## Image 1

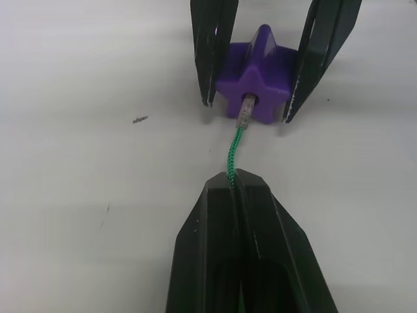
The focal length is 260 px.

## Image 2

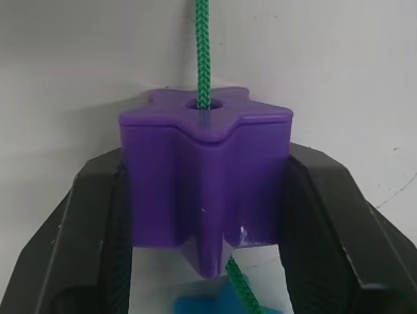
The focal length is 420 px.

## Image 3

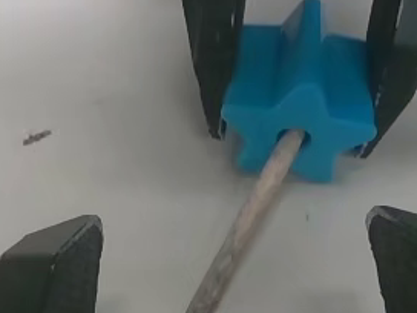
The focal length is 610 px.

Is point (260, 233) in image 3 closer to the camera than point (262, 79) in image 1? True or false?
False
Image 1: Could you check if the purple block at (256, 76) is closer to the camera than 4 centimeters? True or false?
False
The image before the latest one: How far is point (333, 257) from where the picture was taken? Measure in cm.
About 7 centimeters
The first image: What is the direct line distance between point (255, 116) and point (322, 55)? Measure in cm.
About 4 centimeters
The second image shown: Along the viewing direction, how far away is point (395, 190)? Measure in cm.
About 12 centimeters
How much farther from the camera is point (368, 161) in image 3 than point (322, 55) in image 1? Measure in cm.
4 centimeters
